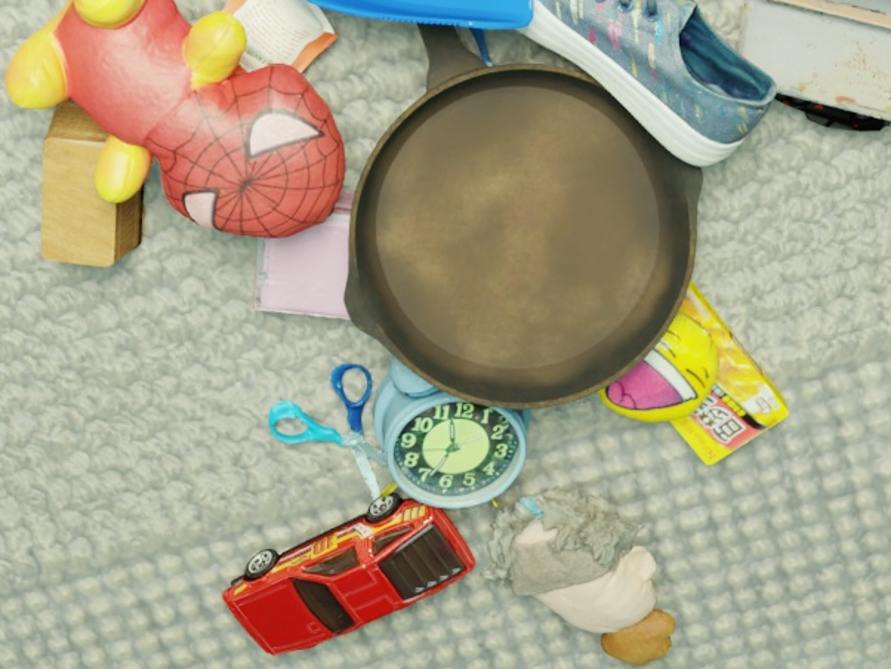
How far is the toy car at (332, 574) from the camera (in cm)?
104.1
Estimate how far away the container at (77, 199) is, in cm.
92.2
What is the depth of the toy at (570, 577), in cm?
103.1
